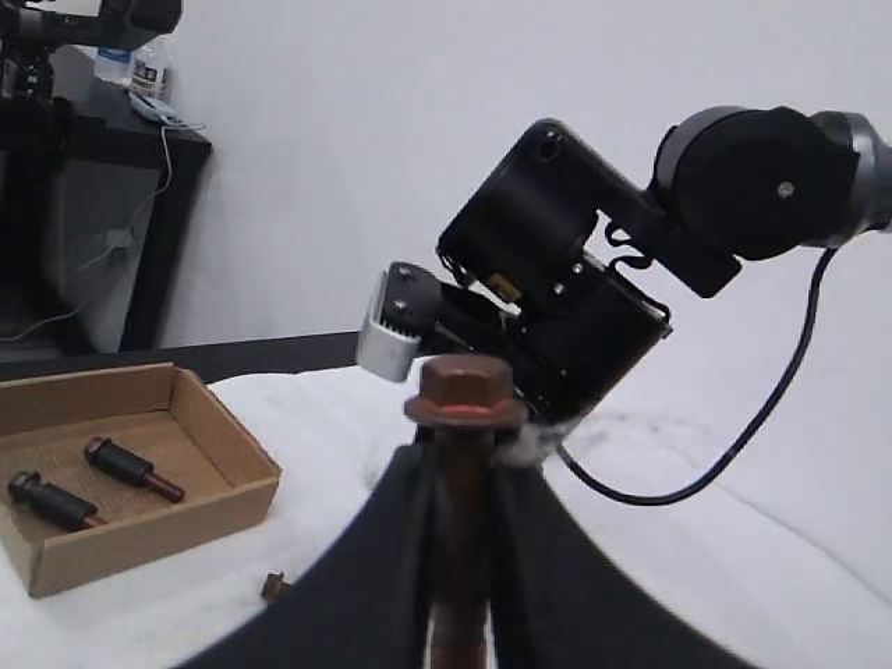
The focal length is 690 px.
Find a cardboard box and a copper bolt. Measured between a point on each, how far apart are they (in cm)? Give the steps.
Cardboard box: at (156, 410), depth ≈ 56.1 cm
Copper bolt: at (466, 400), depth ≈ 10.6 cm
Difference across the image ≈ 24.9 cm
Depth difference = 56.1 − 10.6 = 45.5 cm
Total distance = √(difference across the image² + depth difference²) = √(24.9² + 45.5²) = 51.9 cm
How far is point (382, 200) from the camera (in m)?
1.088
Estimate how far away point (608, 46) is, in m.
0.786
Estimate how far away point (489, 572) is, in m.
0.109
